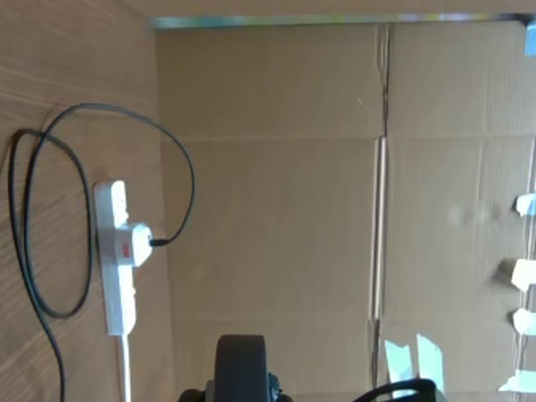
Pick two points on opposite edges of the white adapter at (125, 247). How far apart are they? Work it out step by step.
True span ≈ 19.9 cm
Opposite edges: (119, 182), (133, 324)
Span in pixels = √((133 − 119)² + (324 − 182)²) = 143 px
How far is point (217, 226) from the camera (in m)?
1.046
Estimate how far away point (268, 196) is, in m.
1.029
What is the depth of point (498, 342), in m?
1.079
